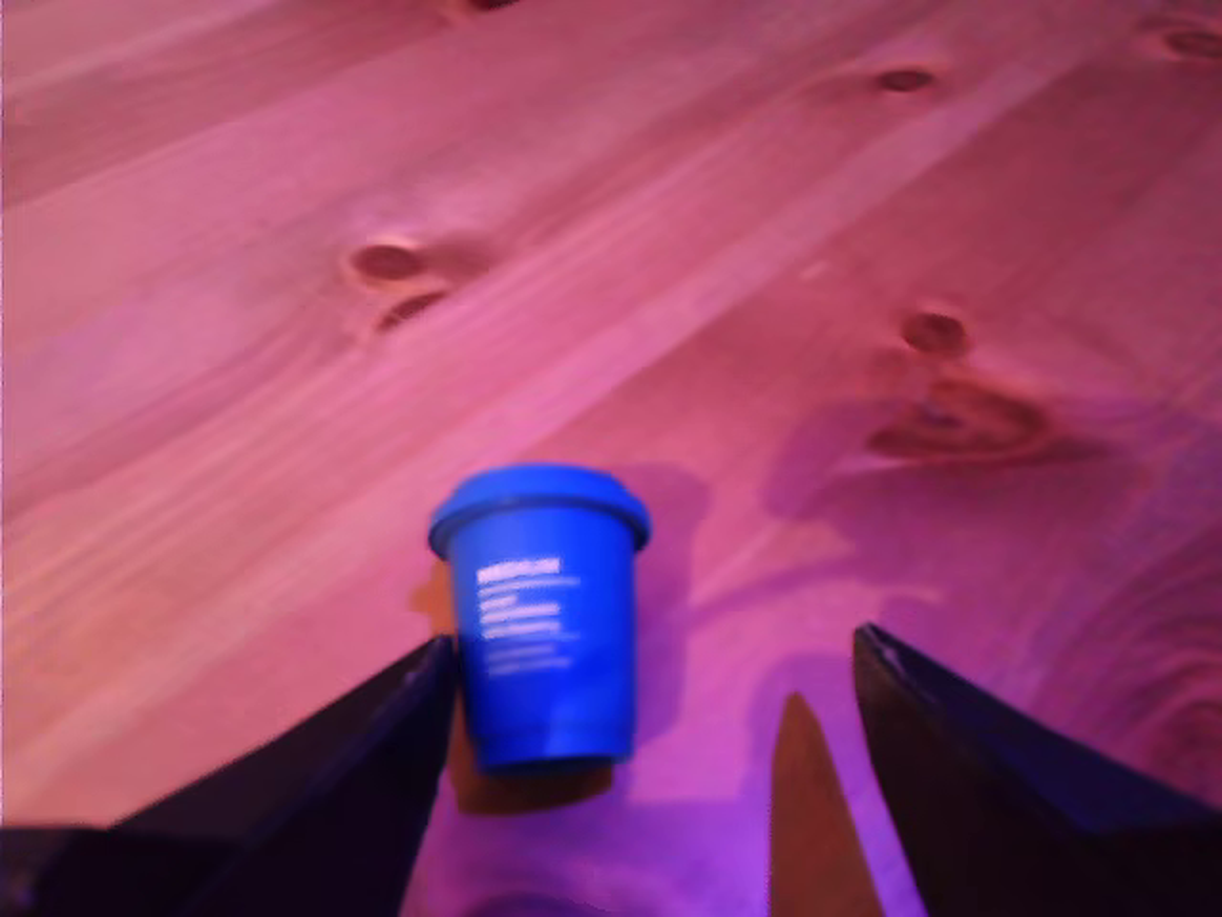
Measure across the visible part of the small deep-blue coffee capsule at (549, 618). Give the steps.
Actual size ≈ 2.8 cm
Opposite edges: (453, 618), (634, 618)
Apparent size = 634 − 453 = 181 px
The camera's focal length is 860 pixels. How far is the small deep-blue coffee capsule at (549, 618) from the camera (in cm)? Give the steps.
Distance from the camera = focal length × actual size / apparent size = 860 × 2.8 / 181 = 13.3 cm
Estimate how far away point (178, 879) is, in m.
0.06
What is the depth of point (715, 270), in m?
0.21
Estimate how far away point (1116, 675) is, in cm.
15.1
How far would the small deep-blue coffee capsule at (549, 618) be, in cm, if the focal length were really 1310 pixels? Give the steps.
Distance from the camera = focal length × actual size / apparent size = 1310 × 2.8 / 181 = 20.3 cm
